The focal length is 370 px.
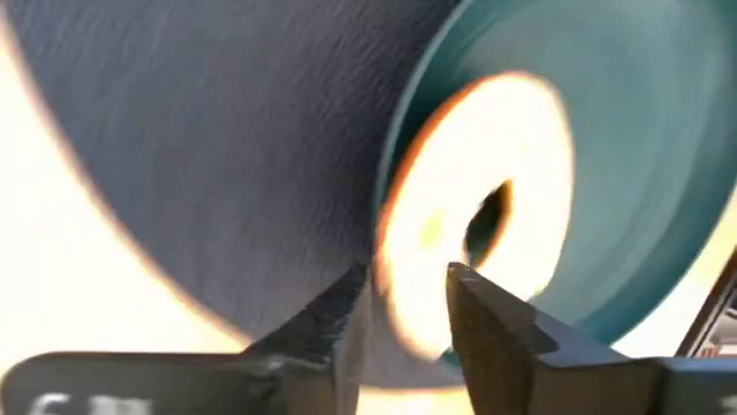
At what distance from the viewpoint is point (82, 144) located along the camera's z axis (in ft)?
0.40

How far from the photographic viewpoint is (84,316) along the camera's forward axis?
142mm

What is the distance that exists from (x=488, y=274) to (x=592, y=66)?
11.5 cm

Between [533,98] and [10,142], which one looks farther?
[533,98]

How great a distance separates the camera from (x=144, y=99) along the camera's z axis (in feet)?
0.40

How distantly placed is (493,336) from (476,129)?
9.5 centimetres

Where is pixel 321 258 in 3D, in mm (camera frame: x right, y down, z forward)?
(-22, 21, 165)

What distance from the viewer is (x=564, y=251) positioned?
8.51 inches

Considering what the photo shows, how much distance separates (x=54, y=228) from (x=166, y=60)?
7.1 cm

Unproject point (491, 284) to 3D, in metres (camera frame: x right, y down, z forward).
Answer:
(0.029, 0.017, 0.089)

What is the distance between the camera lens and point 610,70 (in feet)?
0.61

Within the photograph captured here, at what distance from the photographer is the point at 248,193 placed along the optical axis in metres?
0.14

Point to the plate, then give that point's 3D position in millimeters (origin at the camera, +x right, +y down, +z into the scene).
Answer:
[645, 137], at (157, -42, 212)

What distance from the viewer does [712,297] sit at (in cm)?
31.2

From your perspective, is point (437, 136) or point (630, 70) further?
point (630, 70)

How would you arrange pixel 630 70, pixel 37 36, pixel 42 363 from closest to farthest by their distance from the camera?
pixel 42 363, pixel 37 36, pixel 630 70

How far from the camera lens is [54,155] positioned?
0.12m

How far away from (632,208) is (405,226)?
6.66 inches
